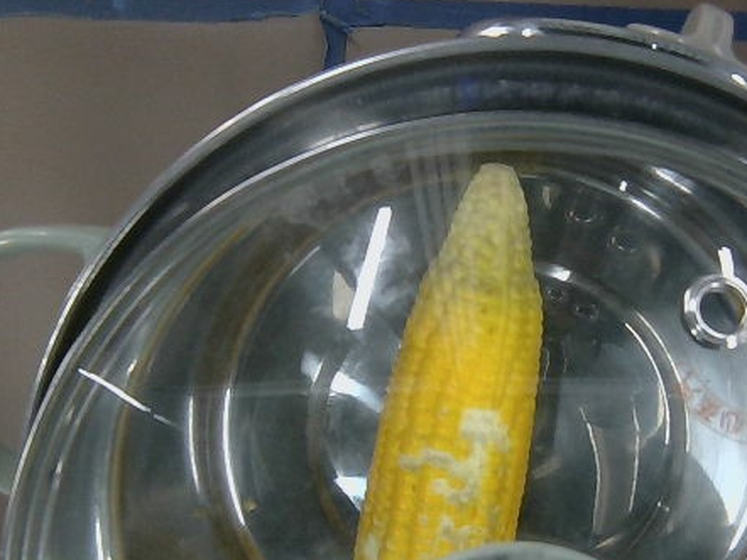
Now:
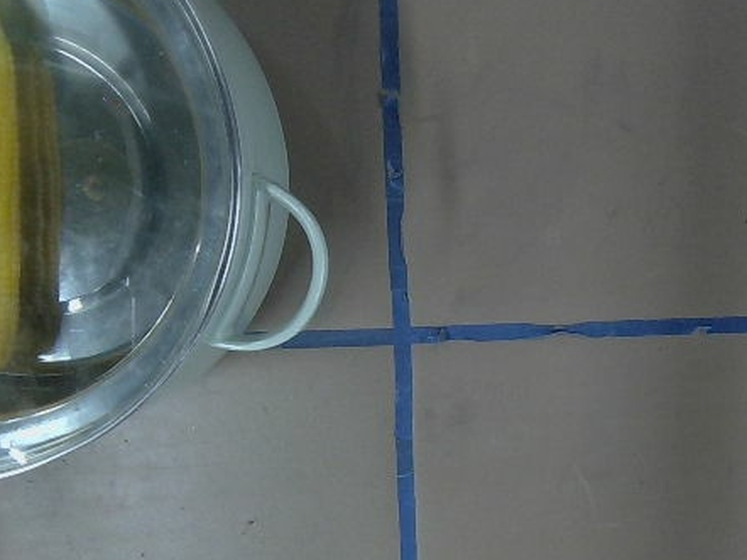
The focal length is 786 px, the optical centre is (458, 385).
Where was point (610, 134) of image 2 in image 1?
out of view
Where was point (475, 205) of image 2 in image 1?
out of view
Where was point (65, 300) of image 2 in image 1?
out of view
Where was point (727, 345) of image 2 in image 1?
out of view
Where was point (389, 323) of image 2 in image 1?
out of view
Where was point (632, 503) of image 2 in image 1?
out of view
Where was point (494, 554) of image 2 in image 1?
out of view
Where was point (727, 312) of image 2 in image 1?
out of view
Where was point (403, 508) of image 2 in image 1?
out of view
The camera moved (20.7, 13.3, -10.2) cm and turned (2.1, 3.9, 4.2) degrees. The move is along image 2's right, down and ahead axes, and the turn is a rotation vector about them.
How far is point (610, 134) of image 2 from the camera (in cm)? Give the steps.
Same point in image 1: out of view, so can't triangulate
Depth: about 43.9 cm
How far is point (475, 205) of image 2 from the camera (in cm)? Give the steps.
Same point in image 1: out of view, so can't triangulate
Depth: about 44.1 cm
